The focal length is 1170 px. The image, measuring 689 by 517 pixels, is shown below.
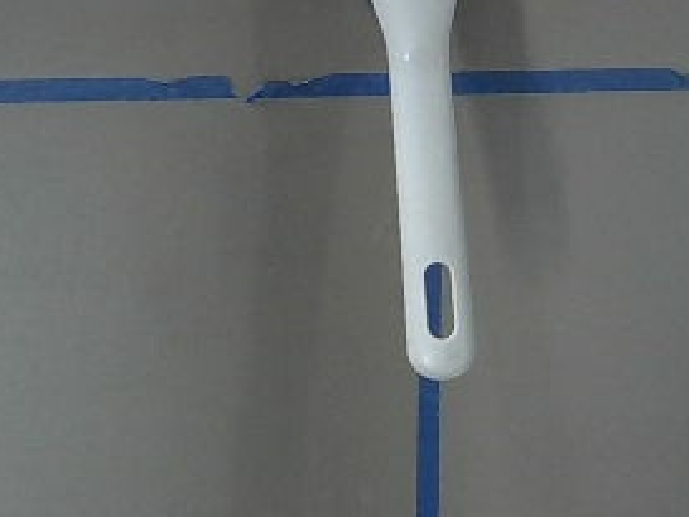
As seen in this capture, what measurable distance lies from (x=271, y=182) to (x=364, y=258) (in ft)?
0.172

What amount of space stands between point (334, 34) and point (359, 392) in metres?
0.158

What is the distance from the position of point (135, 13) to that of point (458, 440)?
0.769 feet

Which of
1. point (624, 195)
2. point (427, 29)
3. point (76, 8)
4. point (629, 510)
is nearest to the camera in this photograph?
point (427, 29)

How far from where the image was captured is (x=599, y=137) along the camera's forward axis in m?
0.502

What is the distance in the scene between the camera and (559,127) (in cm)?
49.9

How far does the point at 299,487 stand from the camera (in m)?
0.534

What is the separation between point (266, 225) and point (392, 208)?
0.179 feet

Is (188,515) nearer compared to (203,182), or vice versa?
(203,182)

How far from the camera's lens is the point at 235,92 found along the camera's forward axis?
486 millimetres

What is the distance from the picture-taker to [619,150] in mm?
504

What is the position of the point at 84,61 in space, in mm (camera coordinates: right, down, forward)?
(-108, -82, 479)

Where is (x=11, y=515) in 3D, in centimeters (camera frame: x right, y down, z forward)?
(-14.7, 11.3, 52.8)

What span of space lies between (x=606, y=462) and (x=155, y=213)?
231 millimetres

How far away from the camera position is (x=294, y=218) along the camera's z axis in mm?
502

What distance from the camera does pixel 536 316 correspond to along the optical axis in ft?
1.710

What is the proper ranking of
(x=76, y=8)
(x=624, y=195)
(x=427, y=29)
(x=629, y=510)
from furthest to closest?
(x=629, y=510)
(x=624, y=195)
(x=76, y=8)
(x=427, y=29)

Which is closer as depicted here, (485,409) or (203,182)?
(203,182)

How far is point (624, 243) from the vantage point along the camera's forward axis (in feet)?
1.691

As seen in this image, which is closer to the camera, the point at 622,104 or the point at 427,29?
the point at 427,29

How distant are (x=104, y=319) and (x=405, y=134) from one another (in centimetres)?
16.4

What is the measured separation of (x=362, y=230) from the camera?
1.659 feet

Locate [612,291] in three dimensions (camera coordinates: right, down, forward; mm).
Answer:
(117, 14, 521)
